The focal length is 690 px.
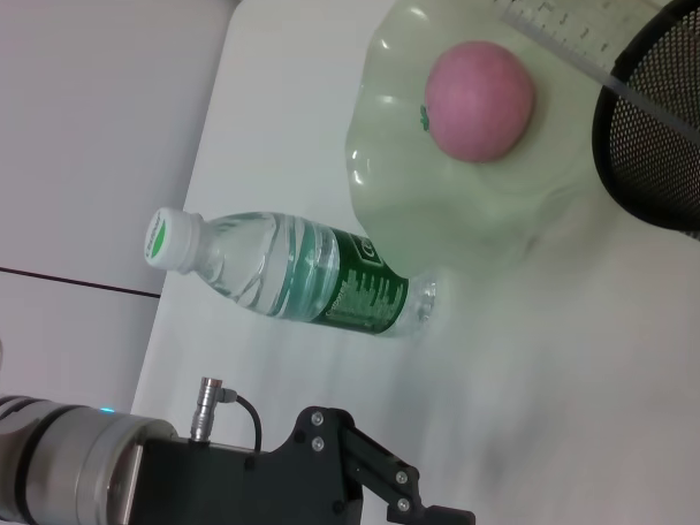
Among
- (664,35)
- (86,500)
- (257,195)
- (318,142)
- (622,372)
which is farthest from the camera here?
(257,195)

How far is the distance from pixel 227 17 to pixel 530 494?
64.8cm

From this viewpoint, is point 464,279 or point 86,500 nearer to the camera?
point 86,500

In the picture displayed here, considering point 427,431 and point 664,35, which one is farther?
point 427,431

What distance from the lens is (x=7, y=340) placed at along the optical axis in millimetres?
754

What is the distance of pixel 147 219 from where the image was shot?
813 millimetres

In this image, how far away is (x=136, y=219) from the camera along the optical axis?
80.5 centimetres

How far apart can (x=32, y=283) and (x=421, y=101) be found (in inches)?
19.88

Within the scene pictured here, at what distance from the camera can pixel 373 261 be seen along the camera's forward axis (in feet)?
1.342

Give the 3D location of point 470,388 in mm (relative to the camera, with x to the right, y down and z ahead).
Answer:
(70, 73, 404)

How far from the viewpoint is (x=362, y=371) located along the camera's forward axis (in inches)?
19.18

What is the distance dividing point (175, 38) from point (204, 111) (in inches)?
3.34

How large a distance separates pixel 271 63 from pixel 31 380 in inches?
16.91

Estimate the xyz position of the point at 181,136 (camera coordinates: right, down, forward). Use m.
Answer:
(-0.195, -0.146, 0.815)

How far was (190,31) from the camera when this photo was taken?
0.792 metres

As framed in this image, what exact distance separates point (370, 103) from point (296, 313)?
156mm

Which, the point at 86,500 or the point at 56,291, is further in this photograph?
the point at 56,291

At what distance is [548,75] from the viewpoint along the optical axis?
402 millimetres

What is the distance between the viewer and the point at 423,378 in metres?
0.437

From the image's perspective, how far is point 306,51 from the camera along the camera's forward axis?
25.53 inches

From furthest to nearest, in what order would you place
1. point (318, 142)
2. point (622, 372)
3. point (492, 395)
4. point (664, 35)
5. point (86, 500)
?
point (318, 142) > point (492, 395) > point (622, 372) > point (86, 500) > point (664, 35)

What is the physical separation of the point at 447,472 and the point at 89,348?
533 mm

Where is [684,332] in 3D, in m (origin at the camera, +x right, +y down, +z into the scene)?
(0.149, 0.031, 0.311)
